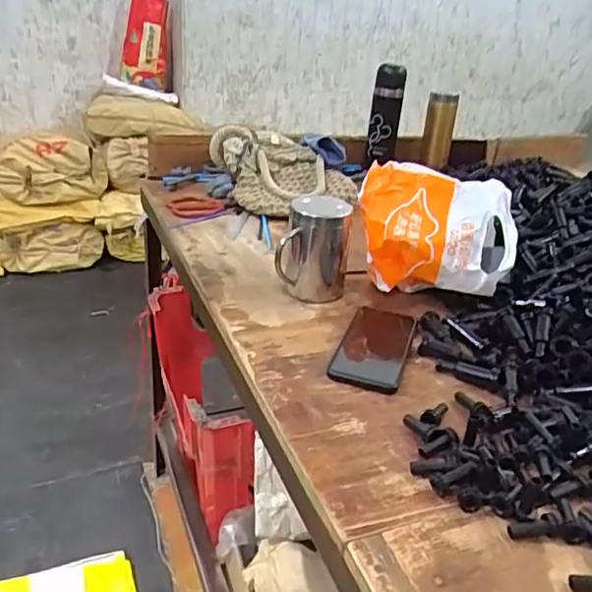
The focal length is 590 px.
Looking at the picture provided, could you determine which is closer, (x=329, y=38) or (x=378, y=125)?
(x=378, y=125)

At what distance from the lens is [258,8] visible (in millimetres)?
2620

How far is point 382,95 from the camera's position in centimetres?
114.1

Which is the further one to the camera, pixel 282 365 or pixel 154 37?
pixel 154 37

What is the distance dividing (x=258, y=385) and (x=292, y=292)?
208mm

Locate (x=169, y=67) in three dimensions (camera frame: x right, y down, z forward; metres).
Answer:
(-0.557, -1.008, 2.584)

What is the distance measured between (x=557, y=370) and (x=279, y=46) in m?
2.391

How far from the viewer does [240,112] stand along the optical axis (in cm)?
271.9

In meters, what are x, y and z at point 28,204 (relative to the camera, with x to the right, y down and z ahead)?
(-0.967, -0.332, 2.113)

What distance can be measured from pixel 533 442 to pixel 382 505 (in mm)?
155

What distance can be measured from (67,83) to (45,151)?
18.90 inches

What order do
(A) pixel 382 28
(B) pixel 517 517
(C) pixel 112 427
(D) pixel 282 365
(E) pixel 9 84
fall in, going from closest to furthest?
(B) pixel 517 517, (D) pixel 282 365, (C) pixel 112 427, (E) pixel 9 84, (A) pixel 382 28

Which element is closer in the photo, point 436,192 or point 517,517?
point 517,517

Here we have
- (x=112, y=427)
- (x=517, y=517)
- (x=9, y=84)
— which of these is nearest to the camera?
(x=517, y=517)

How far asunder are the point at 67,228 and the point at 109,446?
103.7 cm

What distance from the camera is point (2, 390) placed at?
1649 mm

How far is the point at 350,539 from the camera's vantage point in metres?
0.429

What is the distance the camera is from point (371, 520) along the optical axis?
446mm

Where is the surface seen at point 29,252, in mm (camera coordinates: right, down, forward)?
(-989, -163, 2179)

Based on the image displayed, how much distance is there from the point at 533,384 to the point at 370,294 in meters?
0.244

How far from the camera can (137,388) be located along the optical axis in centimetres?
162.4

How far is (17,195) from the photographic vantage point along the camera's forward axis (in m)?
2.070

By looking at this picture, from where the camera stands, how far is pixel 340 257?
74.6 centimetres
